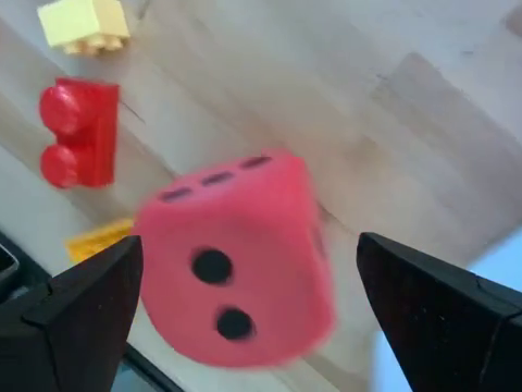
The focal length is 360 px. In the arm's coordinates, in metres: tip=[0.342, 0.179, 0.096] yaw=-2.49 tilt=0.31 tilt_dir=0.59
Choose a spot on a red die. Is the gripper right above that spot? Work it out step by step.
Red die: at (237, 261)
Spot straight below the gripper: (272, 227)
Offset right in the picture ≈ -0.012 m
Offset up in the picture ≈ -0.016 m
Picture right, in the arm's axes = (cos(yaw), sin(yaw)) = (cos(-2.49), sin(-2.49)) = (-0.795, -0.606)
Picture up, in the arm's axes = (-sin(yaw), cos(yaw)) = (0.606, -0.795)
Move = offset right · picture right + offset up · picture up = -0.012 · (-0.795, -0.606) + (-0.016) · (0.606, -0.795) = (0.000, 0.020) m
Goal = tip + move = (0.342, 0.179) + (0.000, 0.020) = (0.342, 0.199) m
Distance to move = √(0.000² + 0.020²) = 0.02000 m
Lined up (within 0.02 m)? 0.02000 ≥ 0.02, so no
